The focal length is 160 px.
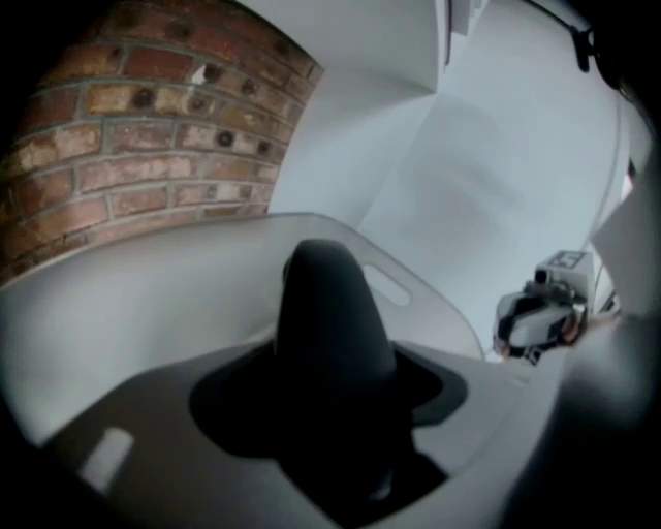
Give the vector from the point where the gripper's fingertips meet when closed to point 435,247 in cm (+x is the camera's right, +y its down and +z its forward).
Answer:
(18.2, -8.7, 14.6)

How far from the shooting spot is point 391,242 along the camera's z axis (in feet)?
0.952

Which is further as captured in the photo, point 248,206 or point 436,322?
point 248,206

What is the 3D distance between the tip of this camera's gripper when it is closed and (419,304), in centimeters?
13.1

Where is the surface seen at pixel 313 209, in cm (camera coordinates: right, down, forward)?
(-4.1, -12.2, 32.4)

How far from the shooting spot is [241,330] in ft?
0.709

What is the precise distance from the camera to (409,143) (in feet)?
0.665

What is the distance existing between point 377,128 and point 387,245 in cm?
21.7

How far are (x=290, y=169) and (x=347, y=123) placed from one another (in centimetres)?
15.9

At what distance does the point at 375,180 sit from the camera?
24.9 centimetres

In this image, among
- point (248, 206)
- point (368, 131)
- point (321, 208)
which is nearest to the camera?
point (368, 131)

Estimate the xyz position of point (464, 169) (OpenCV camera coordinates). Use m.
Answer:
(0.214, -0.155, 0.184)

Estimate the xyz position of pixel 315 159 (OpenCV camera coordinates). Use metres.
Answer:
(-0.035, -0.219, 0.285)

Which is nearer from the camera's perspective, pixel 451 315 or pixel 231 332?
pixel 451 315

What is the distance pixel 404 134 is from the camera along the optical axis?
0.200m

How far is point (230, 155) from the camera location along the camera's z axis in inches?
10.24

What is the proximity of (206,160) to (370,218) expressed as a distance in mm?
353

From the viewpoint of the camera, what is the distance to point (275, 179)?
1.329ft

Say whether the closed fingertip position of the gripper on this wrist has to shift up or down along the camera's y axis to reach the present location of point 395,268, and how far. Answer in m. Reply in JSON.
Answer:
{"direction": "up", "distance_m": 0.050}

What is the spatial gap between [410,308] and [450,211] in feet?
0.594

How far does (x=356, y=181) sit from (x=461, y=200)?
186 millimetres

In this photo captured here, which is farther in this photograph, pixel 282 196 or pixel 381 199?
pixel 282 196

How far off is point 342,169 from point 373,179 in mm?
64

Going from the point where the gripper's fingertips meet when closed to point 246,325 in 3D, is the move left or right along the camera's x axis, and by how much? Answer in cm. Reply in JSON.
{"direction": "left", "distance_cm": 14.6}

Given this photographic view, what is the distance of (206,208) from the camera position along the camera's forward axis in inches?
11.42

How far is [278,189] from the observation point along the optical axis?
0.352m

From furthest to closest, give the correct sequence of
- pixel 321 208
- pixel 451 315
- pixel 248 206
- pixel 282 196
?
pixel 248 206 > pixel 282 196 > pixel 321 208 > pixel 451 315
